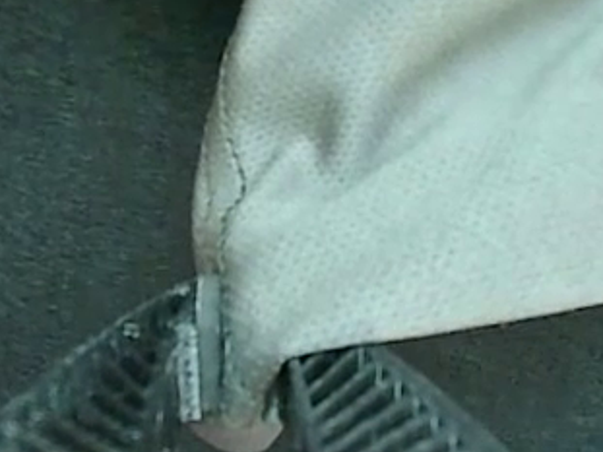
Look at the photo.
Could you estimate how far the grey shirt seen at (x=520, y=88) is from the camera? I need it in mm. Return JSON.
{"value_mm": 145}
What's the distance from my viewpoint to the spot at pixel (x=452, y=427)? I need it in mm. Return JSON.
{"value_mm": 98}
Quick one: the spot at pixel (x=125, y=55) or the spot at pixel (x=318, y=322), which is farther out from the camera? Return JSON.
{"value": "spot at pixel (x=125, y=55)"}
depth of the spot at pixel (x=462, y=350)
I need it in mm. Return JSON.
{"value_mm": 207}
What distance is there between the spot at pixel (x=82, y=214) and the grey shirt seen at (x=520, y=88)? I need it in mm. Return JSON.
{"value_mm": 96}
